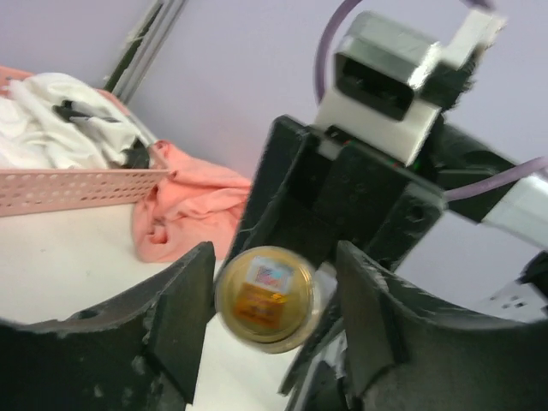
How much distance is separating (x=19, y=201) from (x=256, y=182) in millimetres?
356

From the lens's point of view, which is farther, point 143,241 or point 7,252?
point 143,241

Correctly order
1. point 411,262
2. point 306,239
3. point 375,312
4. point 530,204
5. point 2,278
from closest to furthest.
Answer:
point 375,312
point 306,239
point 530,204
point 2,278
point 411,262

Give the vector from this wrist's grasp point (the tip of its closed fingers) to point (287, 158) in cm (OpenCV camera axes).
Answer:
(0.7, -4.4, 3.0)

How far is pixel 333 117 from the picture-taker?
0.187 metres

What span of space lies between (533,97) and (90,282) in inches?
29.68

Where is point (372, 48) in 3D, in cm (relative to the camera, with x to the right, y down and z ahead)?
(4.0, -6.7, 14.2)

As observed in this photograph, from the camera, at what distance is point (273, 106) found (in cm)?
73.4

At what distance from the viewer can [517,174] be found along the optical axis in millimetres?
242

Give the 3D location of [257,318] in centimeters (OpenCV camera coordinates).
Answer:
(-0.9, 4.5, 13.0)

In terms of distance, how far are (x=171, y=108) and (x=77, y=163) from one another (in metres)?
0.424

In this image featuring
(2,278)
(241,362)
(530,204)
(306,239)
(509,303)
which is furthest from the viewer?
(241,362)

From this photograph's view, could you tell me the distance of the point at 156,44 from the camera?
0.779 m

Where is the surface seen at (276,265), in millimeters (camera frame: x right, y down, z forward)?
(-1, 24, 134)

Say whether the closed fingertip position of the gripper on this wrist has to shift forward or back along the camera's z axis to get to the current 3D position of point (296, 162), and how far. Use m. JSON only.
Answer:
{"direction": "forward", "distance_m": 0.031}

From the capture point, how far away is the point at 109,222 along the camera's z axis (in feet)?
1.628

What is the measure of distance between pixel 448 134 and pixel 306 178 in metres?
0.141

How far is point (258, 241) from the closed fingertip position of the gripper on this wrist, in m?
0.045

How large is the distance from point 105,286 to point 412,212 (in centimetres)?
39.4

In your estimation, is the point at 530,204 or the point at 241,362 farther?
the point at 241,362

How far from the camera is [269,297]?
0.430ft

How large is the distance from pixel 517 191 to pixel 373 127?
0.549 feet

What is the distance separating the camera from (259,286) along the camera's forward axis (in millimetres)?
132

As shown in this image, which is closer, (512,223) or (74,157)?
(512,223)

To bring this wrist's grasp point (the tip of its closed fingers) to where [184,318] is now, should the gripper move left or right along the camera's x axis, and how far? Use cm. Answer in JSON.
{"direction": "left", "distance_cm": 2.8}

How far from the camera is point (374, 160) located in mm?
173

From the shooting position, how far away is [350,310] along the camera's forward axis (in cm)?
12.8
